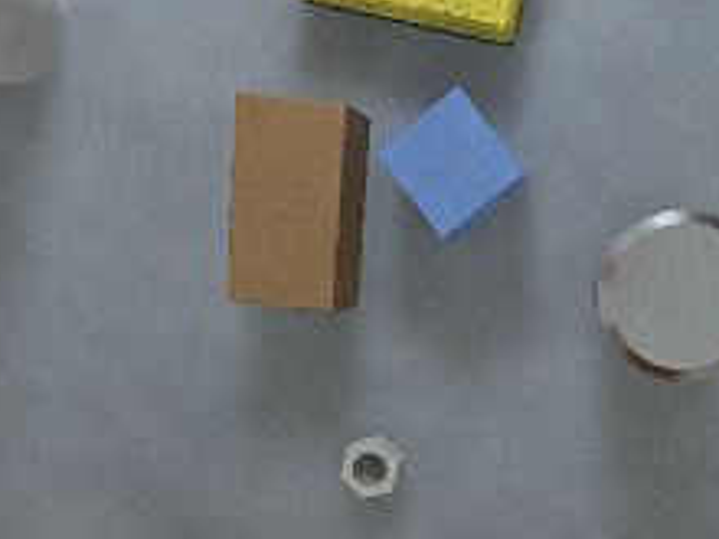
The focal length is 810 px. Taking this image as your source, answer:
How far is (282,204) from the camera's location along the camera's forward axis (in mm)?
365

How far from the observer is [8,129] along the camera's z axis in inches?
17.41

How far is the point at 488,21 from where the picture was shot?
0.354 m

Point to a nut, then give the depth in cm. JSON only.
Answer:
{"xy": [361, 478], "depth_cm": 39.3}

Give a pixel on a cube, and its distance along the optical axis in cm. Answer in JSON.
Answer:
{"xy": [452, 164], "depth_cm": 34.4}

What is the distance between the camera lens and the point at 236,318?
1.364 ft

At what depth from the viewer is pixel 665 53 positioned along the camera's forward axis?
0.361m

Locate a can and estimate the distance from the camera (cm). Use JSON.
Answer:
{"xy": [681, 295], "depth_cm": 23.5}

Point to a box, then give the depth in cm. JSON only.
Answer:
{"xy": [295, 204], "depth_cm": 36.3}

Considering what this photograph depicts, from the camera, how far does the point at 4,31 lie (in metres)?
0.387
